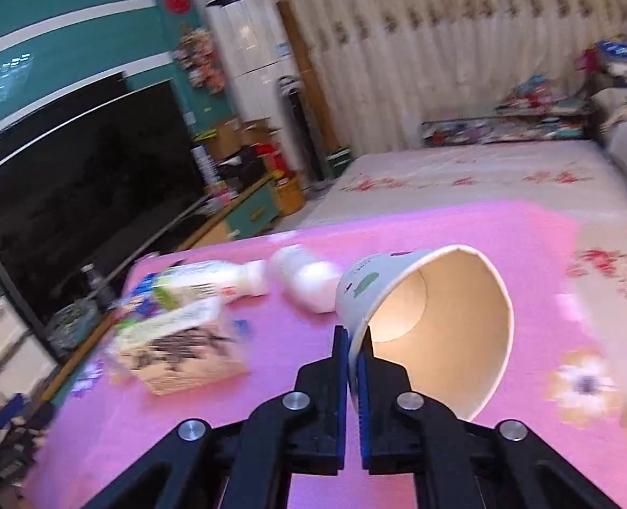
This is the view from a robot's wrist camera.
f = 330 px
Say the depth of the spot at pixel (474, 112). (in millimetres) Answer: 2241 millimetres
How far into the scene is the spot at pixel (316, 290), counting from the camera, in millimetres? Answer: 312 millimetres
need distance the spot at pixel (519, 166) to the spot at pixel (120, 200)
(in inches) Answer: 88.5 inches
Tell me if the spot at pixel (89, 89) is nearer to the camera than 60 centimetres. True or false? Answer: false
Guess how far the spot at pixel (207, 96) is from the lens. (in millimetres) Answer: 2261 millimetres
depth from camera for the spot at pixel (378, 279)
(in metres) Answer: 0.115 metres
